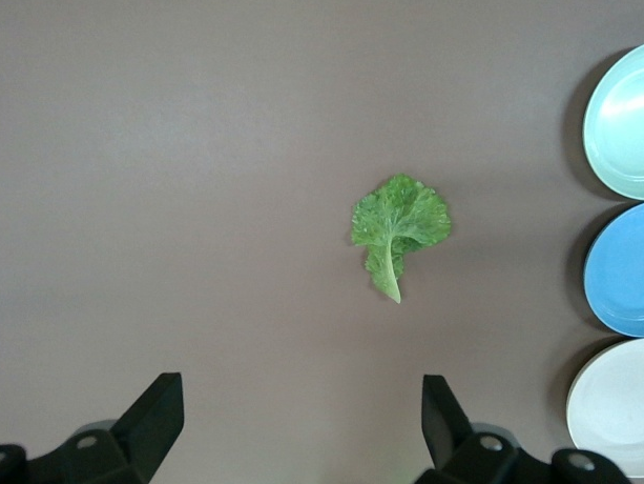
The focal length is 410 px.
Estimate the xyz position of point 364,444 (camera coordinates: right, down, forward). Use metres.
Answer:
(0.067, 0.322, 0.642)

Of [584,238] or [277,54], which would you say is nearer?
[277,54]

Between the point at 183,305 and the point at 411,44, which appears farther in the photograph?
the point at 183,305

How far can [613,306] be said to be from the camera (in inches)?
22.58

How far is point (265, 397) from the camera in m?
0.629

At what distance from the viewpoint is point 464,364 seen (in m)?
0.609

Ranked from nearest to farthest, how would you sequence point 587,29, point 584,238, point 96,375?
point 587,29
point 584,238
point 96,375

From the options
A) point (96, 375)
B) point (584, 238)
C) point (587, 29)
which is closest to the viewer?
point (587, 29)

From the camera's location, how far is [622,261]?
0.563 meters

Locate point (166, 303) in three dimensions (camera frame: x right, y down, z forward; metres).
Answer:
(-0.228, 0.090, 0.600)

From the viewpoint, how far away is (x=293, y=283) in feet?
1.932

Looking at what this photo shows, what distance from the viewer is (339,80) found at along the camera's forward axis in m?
0.529

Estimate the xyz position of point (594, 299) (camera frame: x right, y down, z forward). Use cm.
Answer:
(38.4, 8.1, 56.3)

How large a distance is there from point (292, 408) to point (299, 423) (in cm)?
2.8

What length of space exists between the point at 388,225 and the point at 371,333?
0.166 meters

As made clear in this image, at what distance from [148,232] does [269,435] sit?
14.35 inches

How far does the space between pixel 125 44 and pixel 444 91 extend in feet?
1.371

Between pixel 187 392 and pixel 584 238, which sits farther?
pixel 187 392

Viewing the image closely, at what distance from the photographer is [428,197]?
536 mm

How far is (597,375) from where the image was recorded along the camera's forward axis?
1.944 ft

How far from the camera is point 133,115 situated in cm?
54.4

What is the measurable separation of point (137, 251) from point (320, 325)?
0.285 m

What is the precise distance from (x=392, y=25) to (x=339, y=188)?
0.216m
